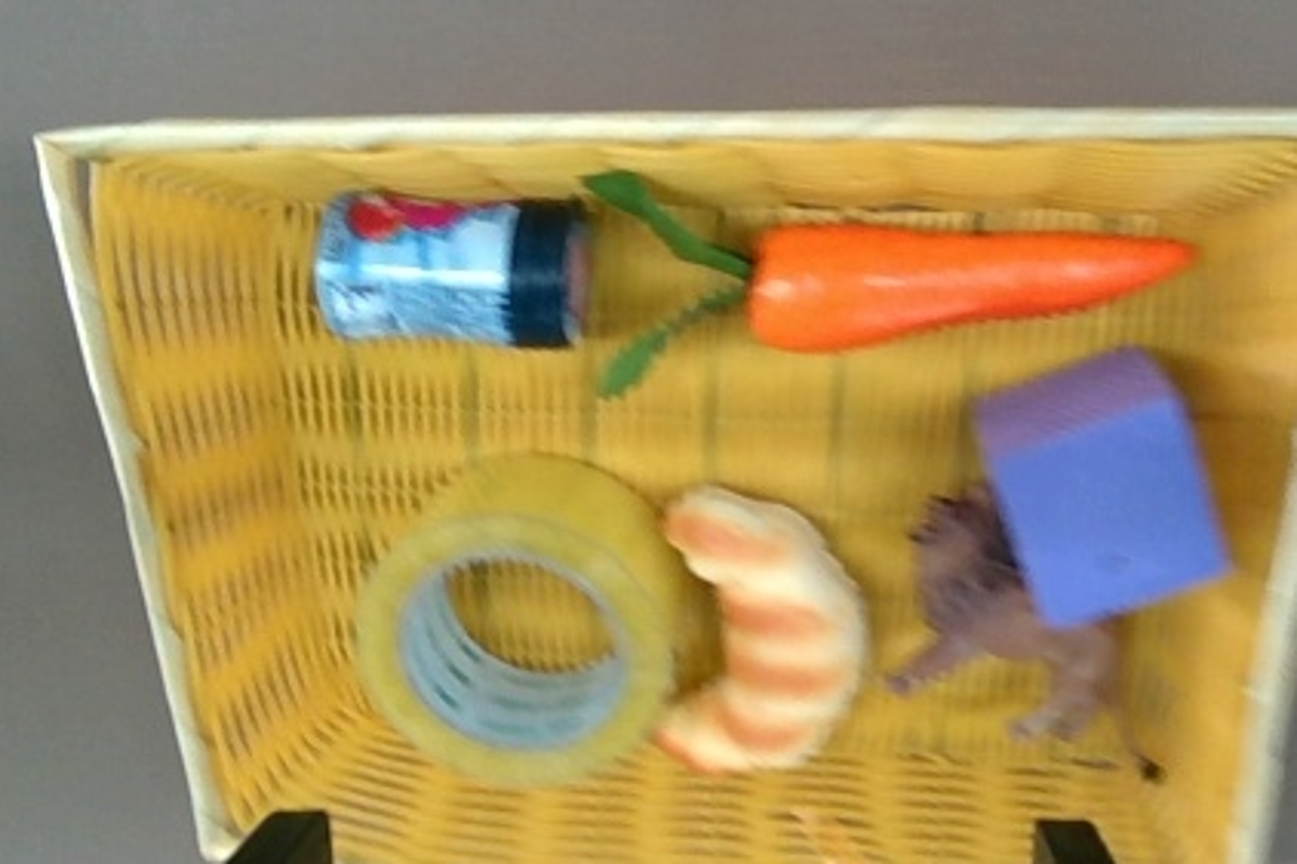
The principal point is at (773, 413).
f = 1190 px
- Camera-frame coordinates of the tape (x right, y down, z forward), in centimetres?
= -9.6, 11.5, 44.0
